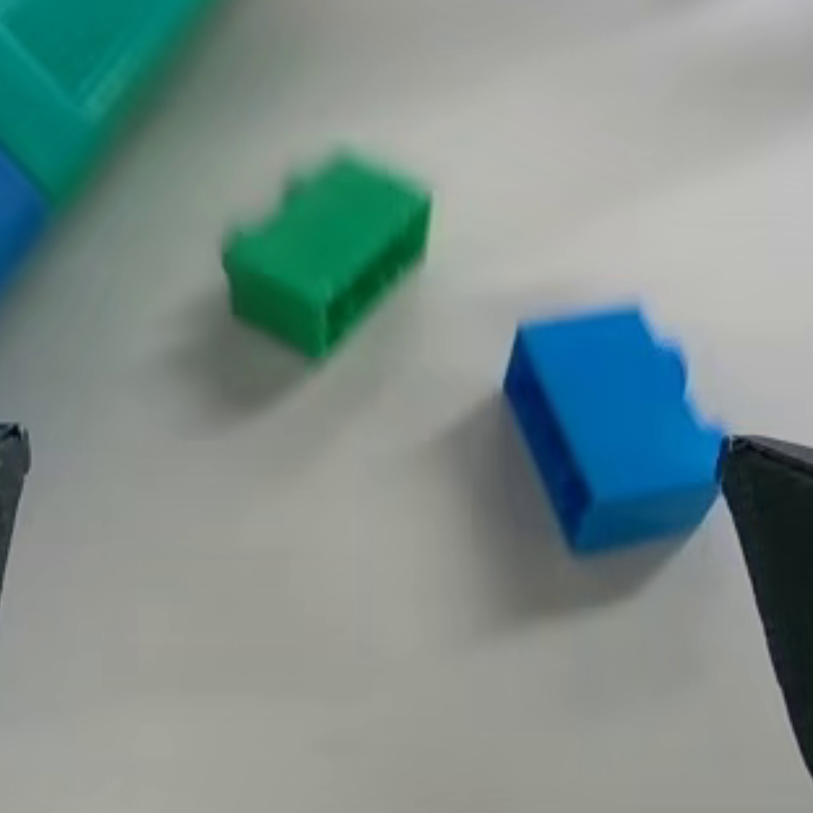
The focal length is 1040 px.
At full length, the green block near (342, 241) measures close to 3.6 cm.
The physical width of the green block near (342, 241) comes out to 2.3 cm.
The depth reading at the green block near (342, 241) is 17.1 cm.
